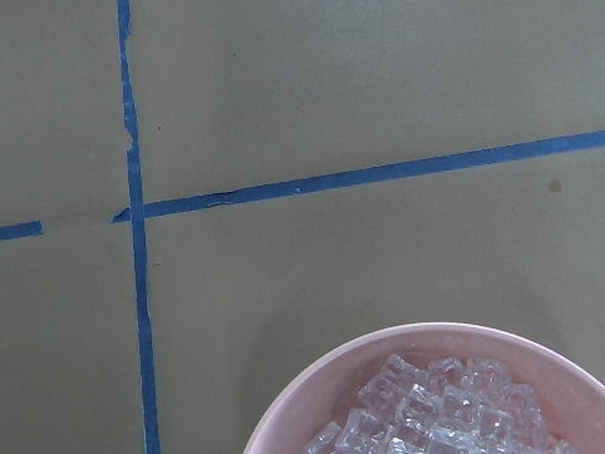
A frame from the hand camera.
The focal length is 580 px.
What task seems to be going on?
Possibly scooping or picking up clear cubes

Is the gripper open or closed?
The gripper isn't visible in this photo, so I can't tell.

What distance is there between the surface at [42, 394] and the ice seen at [447, 438]? (Unit: millimeters)
270

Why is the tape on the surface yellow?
The tape on the surface is blue, not yellow.

How far into the scene is the ice seen at [447, 438], counting from the camera? (Unit: millimeters)
308

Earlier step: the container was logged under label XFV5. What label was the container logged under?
XFV5

